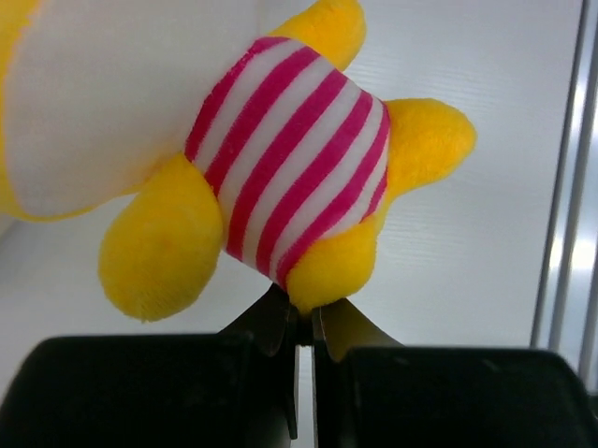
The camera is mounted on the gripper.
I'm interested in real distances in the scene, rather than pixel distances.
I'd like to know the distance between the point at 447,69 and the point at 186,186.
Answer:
About 29.1 centimetres.
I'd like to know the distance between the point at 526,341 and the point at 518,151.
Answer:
About 17.0 centimetres.
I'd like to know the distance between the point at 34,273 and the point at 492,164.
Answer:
About 41.0 centimetres.
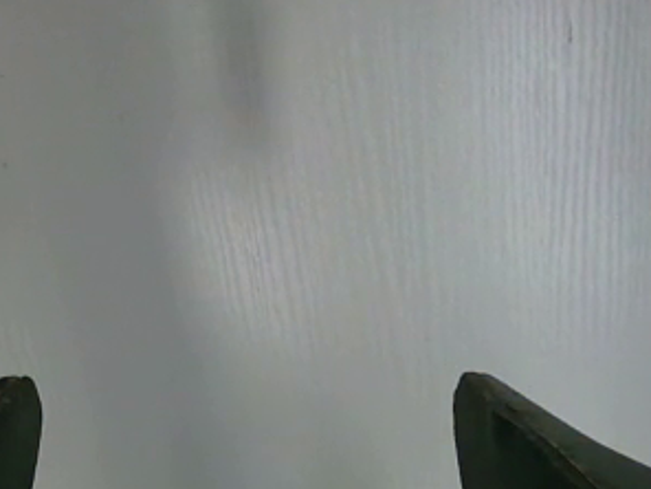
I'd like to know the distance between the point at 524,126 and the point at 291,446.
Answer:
About 15.8 centimetres.
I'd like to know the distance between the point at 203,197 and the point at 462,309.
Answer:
About 11.5 centimetres.
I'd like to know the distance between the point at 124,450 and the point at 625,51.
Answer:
About 25.0 centimetres.
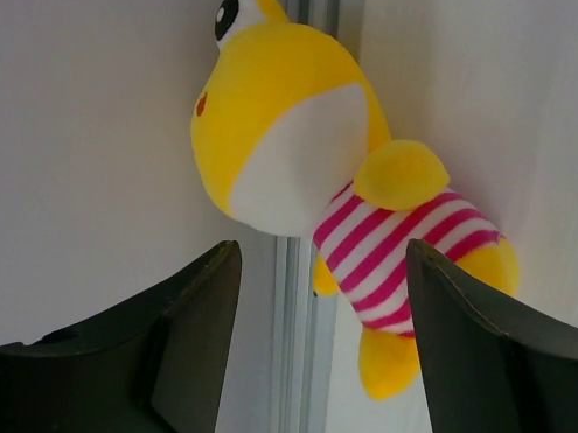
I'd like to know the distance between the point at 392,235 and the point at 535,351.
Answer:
About 12.1 centimetres.
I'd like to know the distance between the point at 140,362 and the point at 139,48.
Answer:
About 18.5 centimetres.
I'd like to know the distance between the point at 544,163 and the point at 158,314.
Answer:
About 18.8 centimetres.
